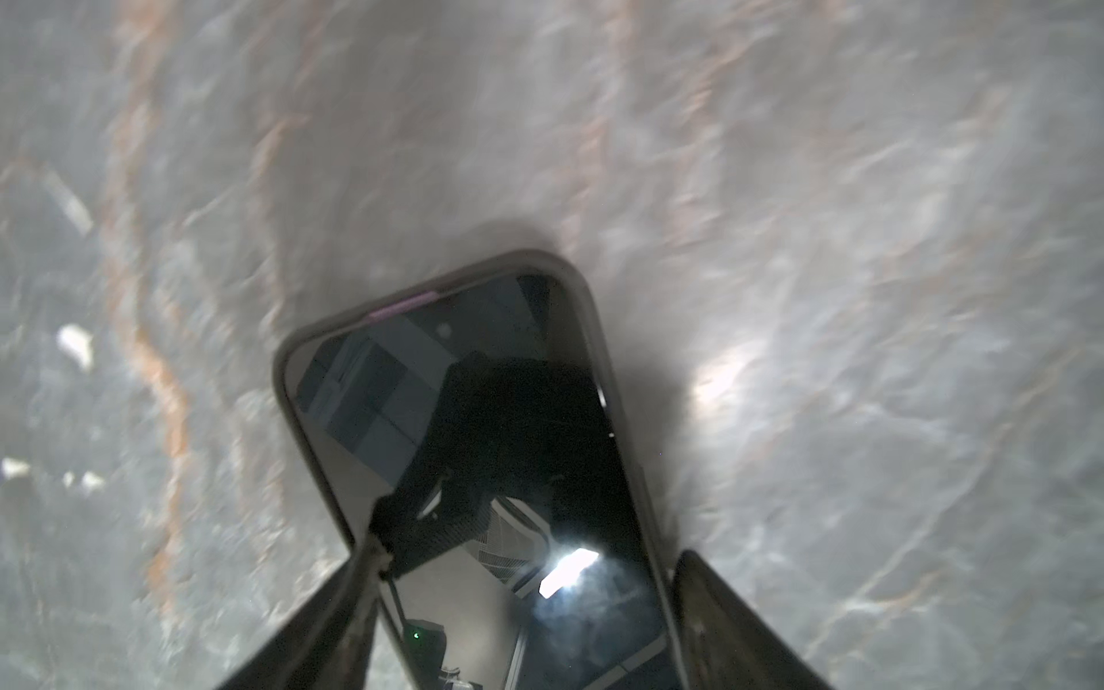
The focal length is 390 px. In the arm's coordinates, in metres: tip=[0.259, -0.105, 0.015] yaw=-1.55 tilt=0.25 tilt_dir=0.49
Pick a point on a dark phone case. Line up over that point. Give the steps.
Dark phone case: pixel (538, 262)
Spot straight below the gripper: (524, 558)
Offset right in the image ~ 0.002 m
Offset up in the image ~ 0.068 m
Image right, in the arm's axes = (cos(yaw), sin(yaw)) = (cos(-1.55), sin(-1.55)) = (0.021, -1.000)
Image up, in the arm's axes = (-sin(yaw), cos(yaw)) = (1.000, 0.021)
Move = offset right * image right + offset up * image up = 0.002 * (0.021, -1.000) + 0.068 * (1.000, 0.021) = (0.068, -0.001) m
Goal = tip + move = (0.259, -0.105) + (0.068, -0.001) = (0.327, -0.106) m
Length of the move = sqrt(0.068**2 + (-0.001)**2) = 0.068 m
Already lined up (within 0.02 m)? 0.068 >= 0.02, so no
